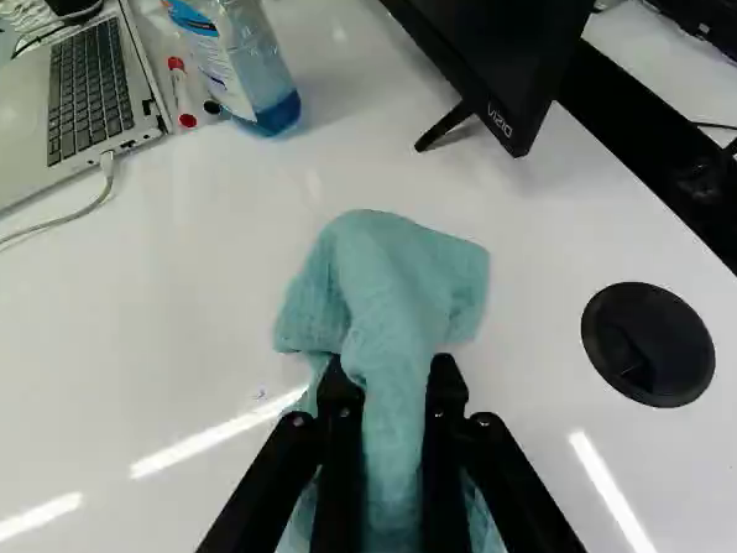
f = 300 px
I'd like to know the distance between the monitor near [487, 48] and the laptop near [87, 93]. Give it in cm. Round it. Number only. Answer: 47
What's the distance from my viewpoint to the spot at [579, 12] (cm)? Round it. Number only. Answer: 15
Let me know the depth of the monitor near [487, 48]. Give it in cm. Round it. Number only. Answer: 21
I'd like the distance from the camera to the printed blue-and-white label near [213, 55]. Give it in cm. Round it. Number only. Answer: 26
Compute the norm of the vector from the spot at [234, 381] to the spot at [137, 303]. Give it in cm. Round it. Number only. Answer: 12
Quick sanity check: the laptop near [87, 93] more than 80 centimeters out from the camera? Answer: No
What's the depth of the spot at [234, 381] in this frame (cm)? Round it. Number only. Answer: 22
